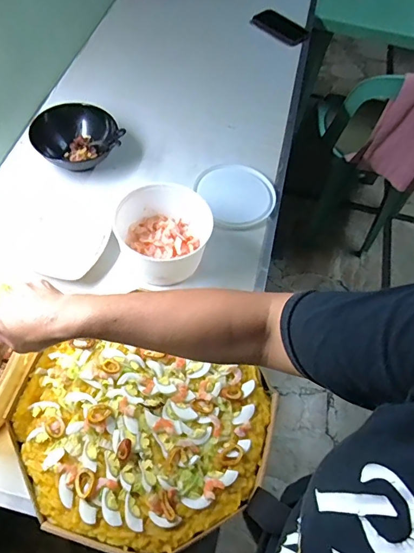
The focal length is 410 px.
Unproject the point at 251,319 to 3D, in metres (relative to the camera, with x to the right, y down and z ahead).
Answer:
(0.041, 0.042, 0.385)

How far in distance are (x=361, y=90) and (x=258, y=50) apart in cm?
30.1

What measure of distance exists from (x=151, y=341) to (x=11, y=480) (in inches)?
12.79

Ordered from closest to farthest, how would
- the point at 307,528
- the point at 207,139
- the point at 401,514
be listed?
1. the point at 401,514
2. the point at 307,528
3. the point at 207,139

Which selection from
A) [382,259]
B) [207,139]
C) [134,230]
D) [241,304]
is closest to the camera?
[241,304]

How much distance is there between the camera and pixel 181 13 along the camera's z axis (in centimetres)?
125.8

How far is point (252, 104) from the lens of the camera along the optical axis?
1.09 meters

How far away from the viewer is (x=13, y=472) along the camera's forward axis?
1.766 ft

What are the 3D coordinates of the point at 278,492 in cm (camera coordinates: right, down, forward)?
(21.3, 65.3, 120.7)

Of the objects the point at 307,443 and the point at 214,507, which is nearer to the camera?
the point at 214,507

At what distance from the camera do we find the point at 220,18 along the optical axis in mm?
1237

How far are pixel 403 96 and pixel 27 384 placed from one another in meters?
1.09

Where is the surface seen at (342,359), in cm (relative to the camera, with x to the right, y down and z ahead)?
(10.0, 6.3, 30.9)

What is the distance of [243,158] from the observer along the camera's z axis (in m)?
0.90

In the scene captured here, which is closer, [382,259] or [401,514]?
[401,514]

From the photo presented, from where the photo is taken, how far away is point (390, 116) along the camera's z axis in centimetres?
113.4

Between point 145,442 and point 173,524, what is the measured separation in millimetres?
106

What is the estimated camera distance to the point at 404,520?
22.6 centimetres

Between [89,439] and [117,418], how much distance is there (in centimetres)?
4.6

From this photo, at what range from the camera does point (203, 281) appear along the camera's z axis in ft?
2.50

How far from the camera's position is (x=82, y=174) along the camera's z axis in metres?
0.85

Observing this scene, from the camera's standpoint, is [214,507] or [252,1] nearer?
[214,507]

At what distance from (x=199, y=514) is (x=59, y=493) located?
0.591ft
